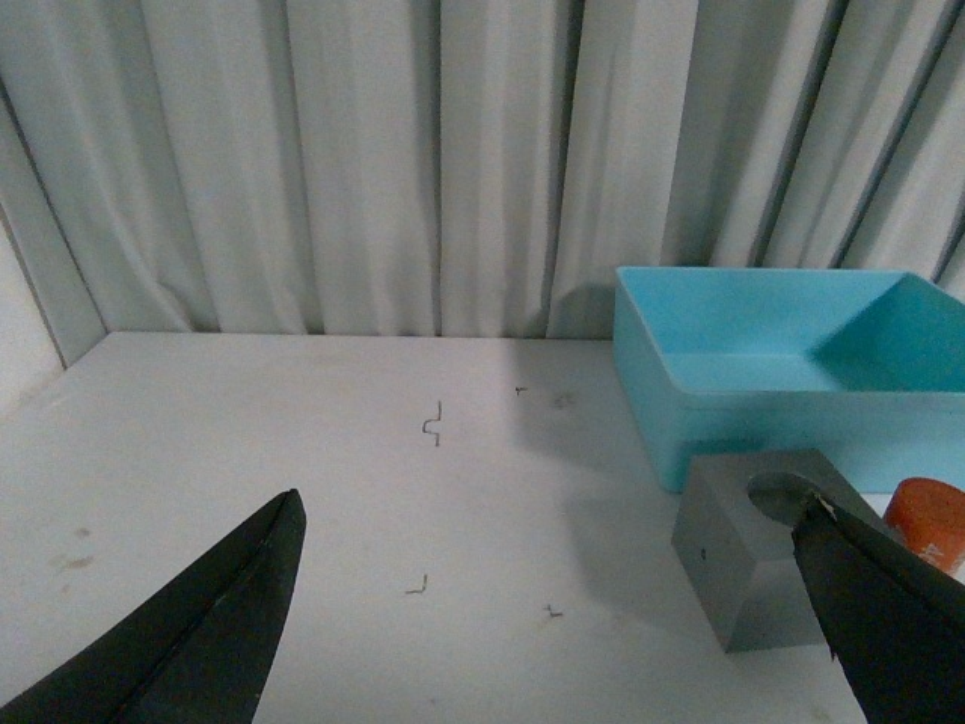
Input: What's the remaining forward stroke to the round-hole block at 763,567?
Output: 145 millimetres
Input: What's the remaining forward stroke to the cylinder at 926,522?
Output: 180 millimetres
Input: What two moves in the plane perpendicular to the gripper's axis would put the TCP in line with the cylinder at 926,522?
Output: 251 millimetres to the right / 182 millimetres down
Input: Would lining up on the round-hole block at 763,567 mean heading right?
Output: yes
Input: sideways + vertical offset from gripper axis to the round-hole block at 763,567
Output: 141 millimetres to the right / 180 millimetres down
